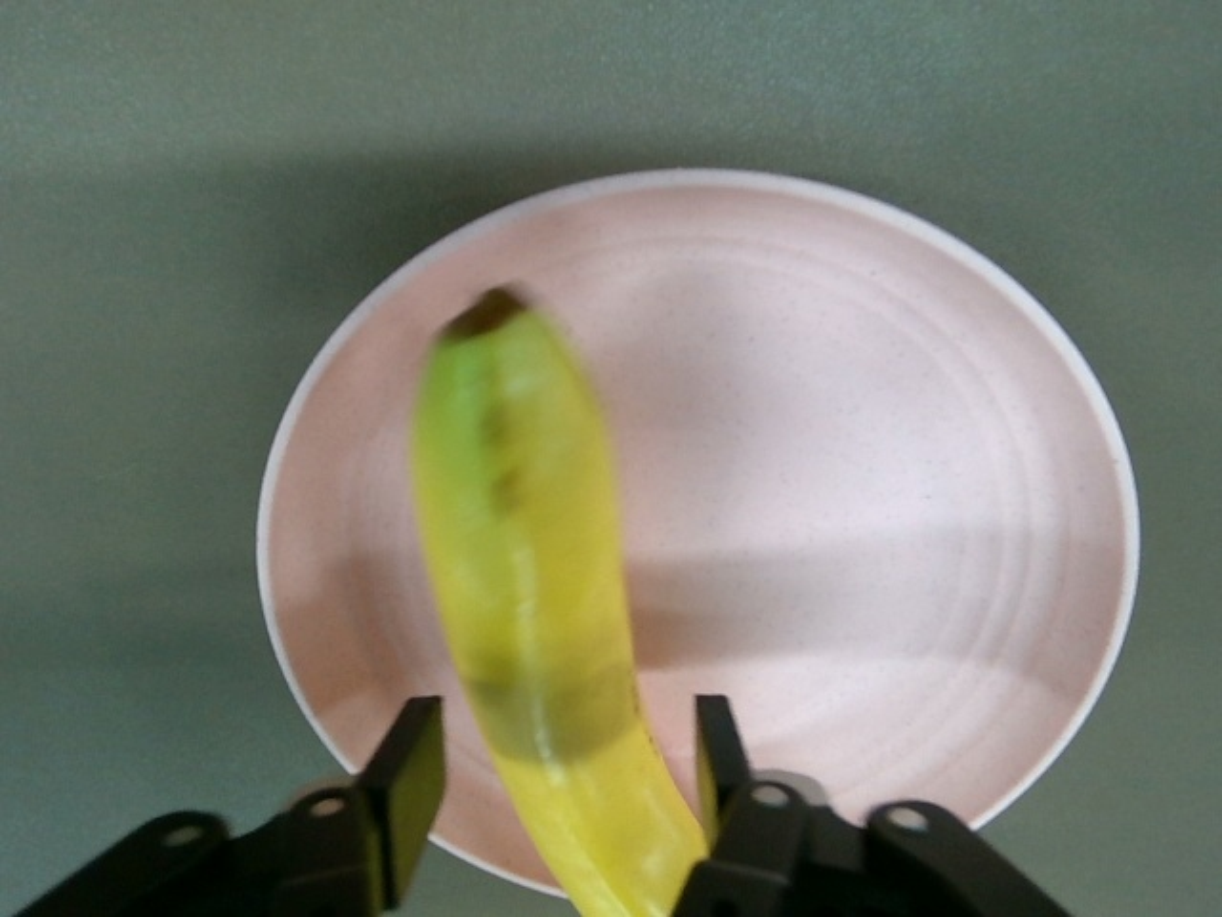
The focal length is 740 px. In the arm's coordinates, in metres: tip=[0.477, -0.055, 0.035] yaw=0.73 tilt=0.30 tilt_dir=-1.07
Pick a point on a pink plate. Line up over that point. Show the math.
Pink plate: at (860, 516)
Spot straight below the gripper: (567, 730)
Offset right in the image ≈ 0.067 m
Offset up in the image ≈ 0.036 m
Image right, in the arm's axes = (cos(yaw), sin(yaw)) = (cos(0.73), sin(0.73)) = (0.745, 0.667)
Image up, in the arm's axes = (-sin(yaw), cos(yaw)) = (-0.667, 0.745)
Move = offset right · image right + offset up · image up = 0.067 · (0.745, 0.667) + 0.036 · (-0.667, 0.745) = (0.026, 0.072) m
New position = tip + move = (0.477, -0.055) + (0.026, 0.072) = (0.503, 0.017) m
Length of the move = √(0.026² + 0.072²) = 0.077 m
Lined up already (within 0.02 m)? 0.077 ≥ 0.02, so no
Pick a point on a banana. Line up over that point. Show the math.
Banana: at (526, 554)
Spot straight below the gripper: (567, 730)
Offset right in the image ≈ -0.003 m
Offset up in the image ≈ 0.055 m
Image right, in the arm's axes = (cos(yaw), sin(yaw)) = (cos(0.73), sin(0.73)) = (0.745, 0.667)
Image up, in the arm's axes = (-sin(yaw), cos(yaw)) = (-0.667, 0.745)
Move = offset right · image right + offset up · image up = -0.003 · (0.745, 0.667) + 0.055 · (-0.667, 0.745) = (-0.039, 0.039) m
New position = tip + move = (0.477, -0.055) + (-0.039, 0.039) = (0.438, -0.016) m
Length of the move = √((-0.039)² + 0.039²) = 0.055 m
Lined up already (within 0.02 m)? 0.055 ≥ 0.02, so no
